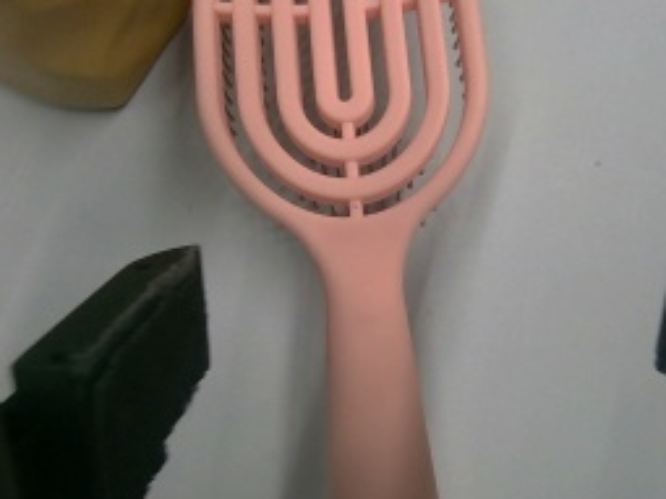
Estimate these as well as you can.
Operator: Quick sanity check: pixel 557,463 more than 0.075 m out from the camera?
Robot: Yes.
Operator: Compared with pixel 466,30, is pixel 173,351 closer to the camera?
Robot: Yes.
Operator: Depth reading at pixel 37,66? In meters, please. Just the number.
Robot: 0.147
Operator: Estimate the distance between the camera and pixel 333,424. In meters, please. Just the number.
Robot: 0.134
